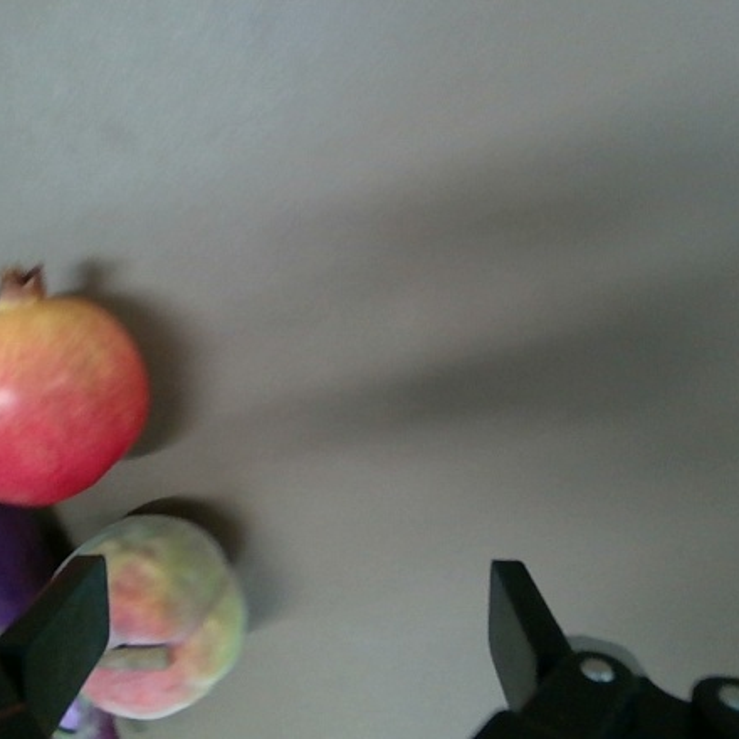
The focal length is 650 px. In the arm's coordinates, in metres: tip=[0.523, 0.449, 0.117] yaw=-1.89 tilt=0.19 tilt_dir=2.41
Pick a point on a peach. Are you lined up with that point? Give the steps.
Peach: at (177, 603)
Where the gripper would land: (338, 404)
Offset right in the picture ≈ -0.055 m
Offset up in the picture ≈ -0.055 m
Picture right, in the arm's axes = (cos(yaw), sin(yaw)) = (cos(-1.89), sin(-1.89)) = (-0.314, -0.949)
Picture up, in the arm's axes = (-sin(yaw), cos(yaw)) = (0.949, -0.314)
Move = offset right · picture right + offset up · picture up = -0.055 · (-0.314, -0.949) + (-0.055) · (0.949, -0.314) = (-0.035, 0.069) m
New position = tip + move = (0.523, 0.449) + (-0.035, 0.069) = (0.488, 0.518) m
Distance to move = √((-0.035)² + 0.069²) = 0.077 m
Lined up (within 0.02 m)? 0.077 ≥ 0.02, so no
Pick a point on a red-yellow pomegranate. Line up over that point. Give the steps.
Red-yellow pomegranate: at (34, 385)
Where the gripper would land: (338, 404)
Offset right in the picture ≈ -0.091 m
Offset up in the picture ≈ 0.032 m
Picture right, in the arm's axes = (cos(yaw), sin(yaw)) = (cos(-1.89), sin(-1.89)) = (-0.314, -0.949)
Picture up, in the arm's axes = (-sin(yaw), cos(yaw)) = (0.949, -0.314)
Move = offset right · picture right + offset up · picture up = -0.091 · (-0.314, -0.949) + 0.032 · (0.949, -0.314) = (0.059, 0.076) m
New position = tip + move = (0.523, 0.449) + (0.059, 0.076) = (0.582, 0.525) m
Distance to move = √(0.059² + 0.076²) = 0.096 m
Lined up before moving (within 0.02 m)? 0.096 ≥ 0.02, so no
